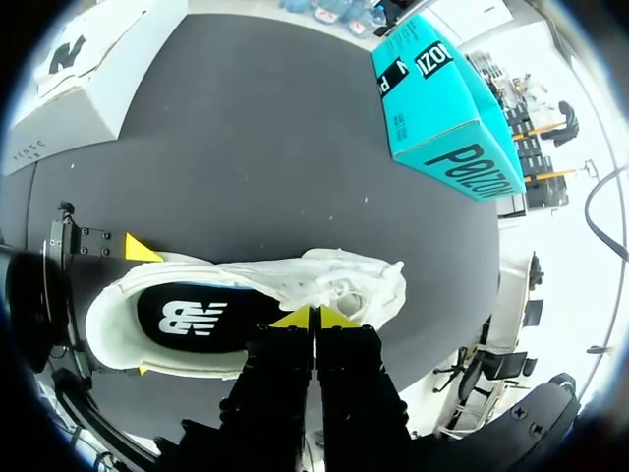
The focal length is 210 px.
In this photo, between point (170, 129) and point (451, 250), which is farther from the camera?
point (451, 250)

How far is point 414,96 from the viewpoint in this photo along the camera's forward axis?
0.23 metres

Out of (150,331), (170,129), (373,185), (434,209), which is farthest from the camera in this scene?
(434,209)

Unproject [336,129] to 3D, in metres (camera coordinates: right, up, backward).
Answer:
(0.027, 0.138, -0.256)

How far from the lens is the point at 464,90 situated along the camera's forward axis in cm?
15.8

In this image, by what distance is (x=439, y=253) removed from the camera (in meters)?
0.34

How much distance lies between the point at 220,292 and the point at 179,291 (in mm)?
35

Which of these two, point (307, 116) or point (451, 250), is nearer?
point (307, 116)

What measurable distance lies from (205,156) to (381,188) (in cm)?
22.9

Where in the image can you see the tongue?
(339, 283)

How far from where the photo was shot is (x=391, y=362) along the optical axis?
0.899ft

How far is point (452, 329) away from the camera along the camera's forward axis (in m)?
0.36

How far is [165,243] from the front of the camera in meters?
0.16

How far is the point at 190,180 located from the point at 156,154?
0.05 metres

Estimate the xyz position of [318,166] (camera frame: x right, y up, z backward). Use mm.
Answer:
(3, 77, -239)

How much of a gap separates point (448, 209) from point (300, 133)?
0.33 metres

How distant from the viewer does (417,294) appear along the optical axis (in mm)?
302

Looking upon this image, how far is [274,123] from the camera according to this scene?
0.22 meters
